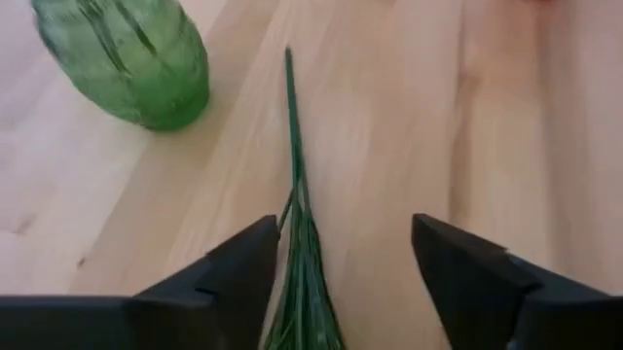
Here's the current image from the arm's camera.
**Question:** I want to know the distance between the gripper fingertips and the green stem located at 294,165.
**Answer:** 3.5 in

